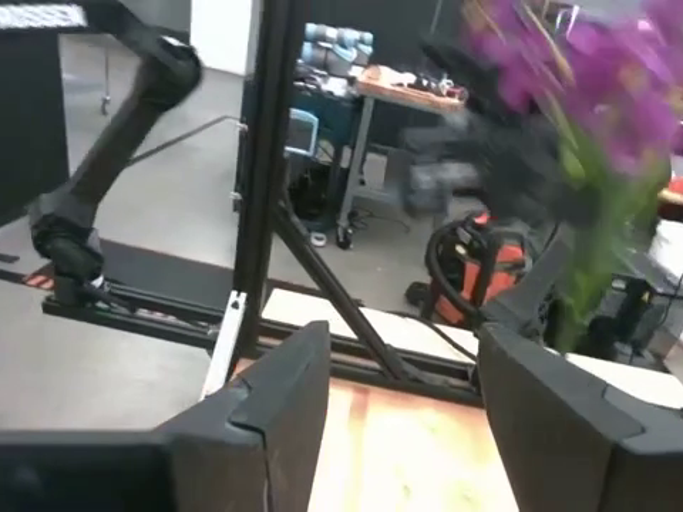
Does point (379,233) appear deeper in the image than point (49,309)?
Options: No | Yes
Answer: Yes
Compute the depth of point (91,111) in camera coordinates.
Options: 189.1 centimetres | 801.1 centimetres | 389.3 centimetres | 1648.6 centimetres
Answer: 389.3 centimetres
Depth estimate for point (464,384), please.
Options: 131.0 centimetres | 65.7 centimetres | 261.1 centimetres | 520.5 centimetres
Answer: 65.7 centimetres
